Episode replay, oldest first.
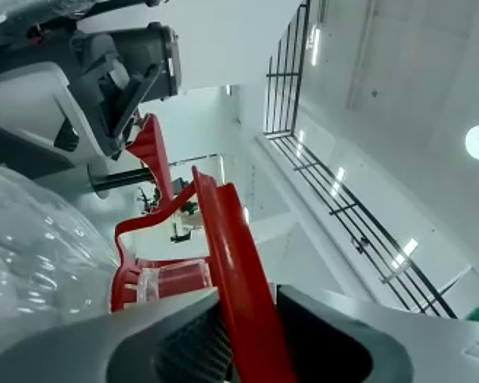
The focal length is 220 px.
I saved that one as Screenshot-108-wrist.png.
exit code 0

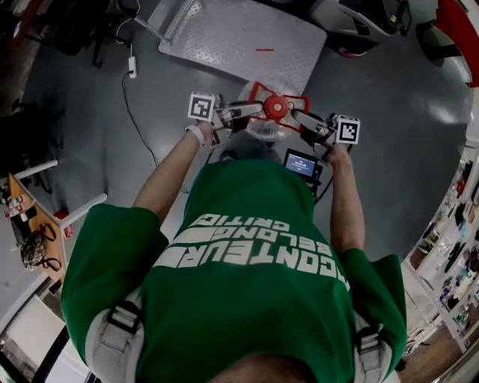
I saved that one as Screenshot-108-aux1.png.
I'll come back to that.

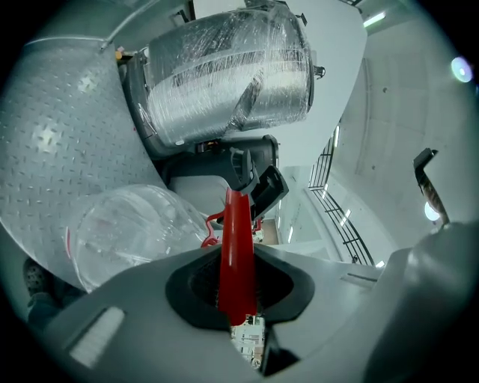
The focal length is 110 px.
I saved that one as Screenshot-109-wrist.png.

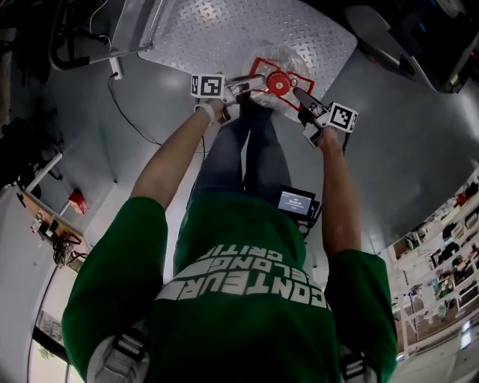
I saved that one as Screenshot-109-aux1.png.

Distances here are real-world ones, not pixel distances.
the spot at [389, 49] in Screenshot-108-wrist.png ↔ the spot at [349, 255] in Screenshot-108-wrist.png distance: 5.12m.
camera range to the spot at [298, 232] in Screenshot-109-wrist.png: 4.57m.
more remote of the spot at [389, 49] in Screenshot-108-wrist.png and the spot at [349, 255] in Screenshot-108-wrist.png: The spot at [389, 49] in Screenshot-108-wrist.png.
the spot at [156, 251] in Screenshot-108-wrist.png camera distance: 2.91m.
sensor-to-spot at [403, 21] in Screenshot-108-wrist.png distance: 3.44m.
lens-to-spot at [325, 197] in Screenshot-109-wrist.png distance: 4.02m.
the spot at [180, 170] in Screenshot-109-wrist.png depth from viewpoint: 0.67m.
